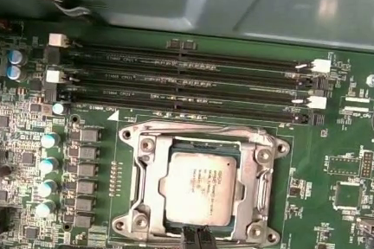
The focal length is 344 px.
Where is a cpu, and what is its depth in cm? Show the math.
Location: (199, 187)
Edge pixels: (164, 185), (233, 193)
Size in the image = sqrt((233 - 164)**2 + (193 - 185)**2) = 69 px
Real size ~ 4.2 cm
Distance = focal length * real size / size in the image = 344 * 4.2 / 69 = 20.9 cm
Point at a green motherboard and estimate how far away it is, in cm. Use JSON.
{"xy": [337, 166], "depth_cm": 21.3}
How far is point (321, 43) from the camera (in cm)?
20.2
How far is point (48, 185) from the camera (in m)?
0.203
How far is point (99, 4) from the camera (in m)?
0.185
